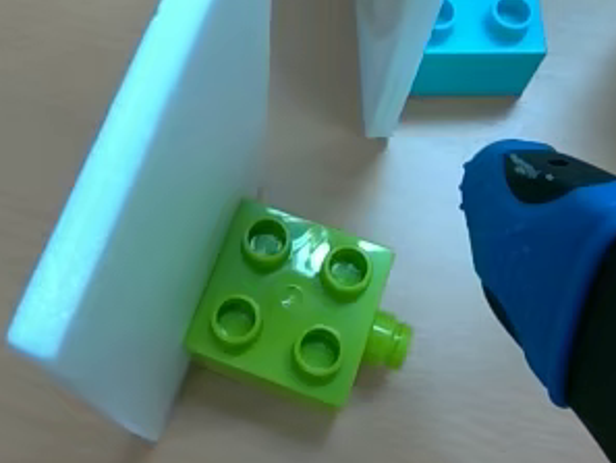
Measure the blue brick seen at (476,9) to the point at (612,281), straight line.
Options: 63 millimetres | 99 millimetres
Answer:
99 millimetres
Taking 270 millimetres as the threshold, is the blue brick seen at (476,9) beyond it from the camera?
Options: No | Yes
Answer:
No
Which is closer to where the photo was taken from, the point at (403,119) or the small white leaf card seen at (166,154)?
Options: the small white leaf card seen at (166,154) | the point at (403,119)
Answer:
the small white leaf card seen at (166,154)
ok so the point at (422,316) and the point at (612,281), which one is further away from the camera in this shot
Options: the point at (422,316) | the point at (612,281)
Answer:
the point at (422,316)
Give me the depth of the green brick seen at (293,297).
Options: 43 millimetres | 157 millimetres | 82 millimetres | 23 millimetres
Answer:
157 millimetres
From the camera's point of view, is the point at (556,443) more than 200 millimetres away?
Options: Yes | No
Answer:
No
